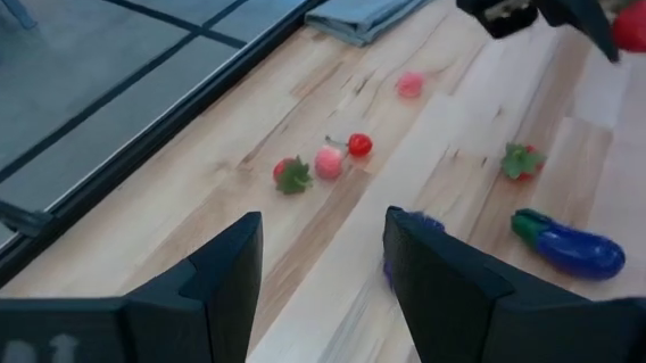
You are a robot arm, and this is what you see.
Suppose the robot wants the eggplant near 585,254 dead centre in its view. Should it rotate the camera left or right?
Right
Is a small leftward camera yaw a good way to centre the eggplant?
No
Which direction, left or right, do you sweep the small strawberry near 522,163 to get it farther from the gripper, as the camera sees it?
Right
